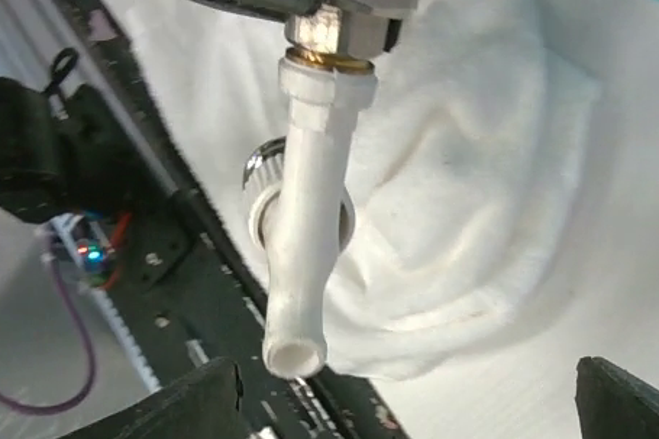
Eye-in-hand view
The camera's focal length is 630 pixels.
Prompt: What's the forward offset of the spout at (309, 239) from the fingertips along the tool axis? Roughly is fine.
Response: 2 in.

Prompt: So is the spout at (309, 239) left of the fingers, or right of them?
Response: Left.

